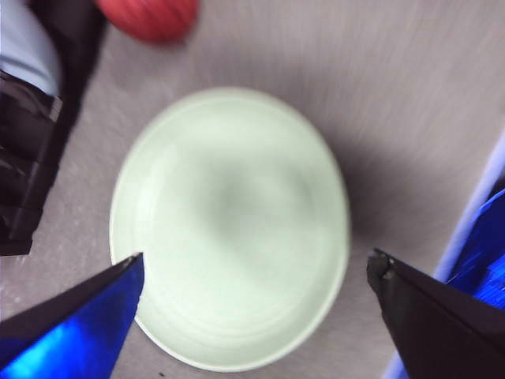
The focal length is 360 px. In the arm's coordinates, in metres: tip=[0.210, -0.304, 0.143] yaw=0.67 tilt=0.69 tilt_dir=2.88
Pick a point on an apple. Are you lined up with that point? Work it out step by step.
Apple: pixel (149, 18)
Spot straight below the gripper: (346, 257)
Error right in the picture: about -0.125 m
Error up in the picture: about 0.185 m
Picture right, in the arm's axes = (cos(yaw), sin(yaw)) = (cos(0.67), sin(0.67)) = (0.784, 0.621)
Picture up, in the arm's axes = (-sin(yaw), cos(yaw)) = (-0.621, 0.784)
Move = error right * picture right + error up * picture up = -0.125 * (0.784, 0.621) + 0.185 * (-0.621, 0.784) = (-0.213, 0.067) m
Target = tip + move = (0.210, -0.304) + (-0.213, 0.067) = (-0.003, -0.237) m
Distance to move = sqrt((-0.213)^2 + 0.067^2) = 0.223 m
Lined up (within 0.02 m)? 0.223 >= 0.02, so no
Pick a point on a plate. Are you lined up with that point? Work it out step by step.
Plate: pixel (230, 228)
Spot straight below the gripper: (346, 257)
Error right in the picture: about -0.091 m
Error up in the picture: about 0.024 m
Picture right, in the arm's axes = (cos(yaw), sin(yaw)) = (cos(0.67), sin(0.67)) = (0.784, 0.621)
Picture up, in the arm's axes = (-sin(yaw), cos(yaw)) = (-0.621, 0.784)
Move = error right * picture right + error up * picture up = -0.091 * (0.784, 0.621) + 0.024 * (-0.621, 0.784) = (-0.086, -0.038) m
Target = tip + move = (0.210, -0.304) + (-0.086, -0.038) = (0.124, -0.342) m
Distance to move = sqrt((-0.086)^2 + (-0.038)^2) = 0.094 m
Lined up (within 0.02 m)? 0.094 >= 0.02, so no
